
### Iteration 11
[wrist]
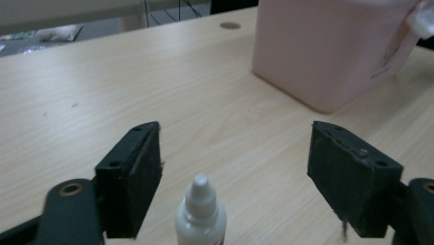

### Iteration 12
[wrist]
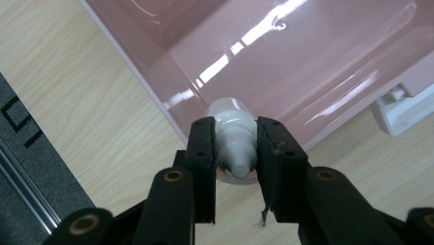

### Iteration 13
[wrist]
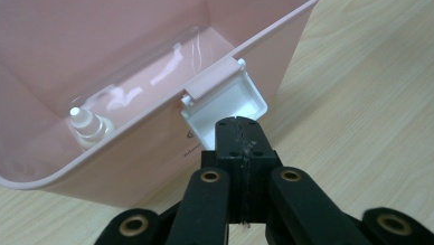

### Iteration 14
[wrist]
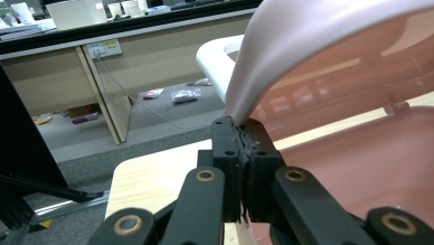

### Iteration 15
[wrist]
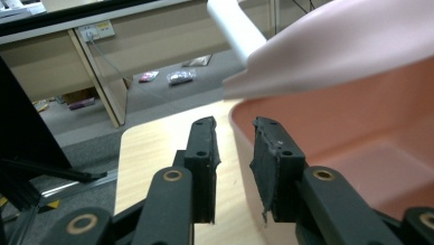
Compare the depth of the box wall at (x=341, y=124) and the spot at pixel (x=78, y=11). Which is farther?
spot at pixel (x=78, y=11)
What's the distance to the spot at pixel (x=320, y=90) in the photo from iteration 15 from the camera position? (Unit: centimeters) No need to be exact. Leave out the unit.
24
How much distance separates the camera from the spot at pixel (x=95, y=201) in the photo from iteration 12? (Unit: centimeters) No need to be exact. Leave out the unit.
27
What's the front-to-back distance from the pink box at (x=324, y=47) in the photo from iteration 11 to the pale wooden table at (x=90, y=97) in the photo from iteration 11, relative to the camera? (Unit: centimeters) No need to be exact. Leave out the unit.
4
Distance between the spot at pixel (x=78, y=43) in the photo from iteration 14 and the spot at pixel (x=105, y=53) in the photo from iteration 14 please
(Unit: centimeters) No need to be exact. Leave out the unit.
14
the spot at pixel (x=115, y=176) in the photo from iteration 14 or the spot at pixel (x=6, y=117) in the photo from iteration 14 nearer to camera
spot at pixel (x=115, y=176) in the photo from iteration 14
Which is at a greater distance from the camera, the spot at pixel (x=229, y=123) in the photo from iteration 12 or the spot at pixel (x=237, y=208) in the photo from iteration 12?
spot at pixel (x=237, y=208) in the photo from iteration 12
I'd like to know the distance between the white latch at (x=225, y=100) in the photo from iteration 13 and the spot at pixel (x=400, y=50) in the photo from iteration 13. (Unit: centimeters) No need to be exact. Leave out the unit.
27
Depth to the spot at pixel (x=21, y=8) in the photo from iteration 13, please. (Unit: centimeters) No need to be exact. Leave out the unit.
18
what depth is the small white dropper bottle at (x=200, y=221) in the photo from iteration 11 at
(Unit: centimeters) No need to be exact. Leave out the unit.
13
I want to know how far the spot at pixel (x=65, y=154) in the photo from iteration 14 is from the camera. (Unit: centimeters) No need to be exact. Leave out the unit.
161
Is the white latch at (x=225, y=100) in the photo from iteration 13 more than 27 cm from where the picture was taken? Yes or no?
no
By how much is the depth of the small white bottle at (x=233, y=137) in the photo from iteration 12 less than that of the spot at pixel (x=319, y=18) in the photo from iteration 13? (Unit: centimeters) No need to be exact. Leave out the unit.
22
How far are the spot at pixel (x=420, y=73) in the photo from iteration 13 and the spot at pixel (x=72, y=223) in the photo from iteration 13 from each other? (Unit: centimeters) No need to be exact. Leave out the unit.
40
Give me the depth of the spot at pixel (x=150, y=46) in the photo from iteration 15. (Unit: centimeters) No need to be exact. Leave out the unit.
145
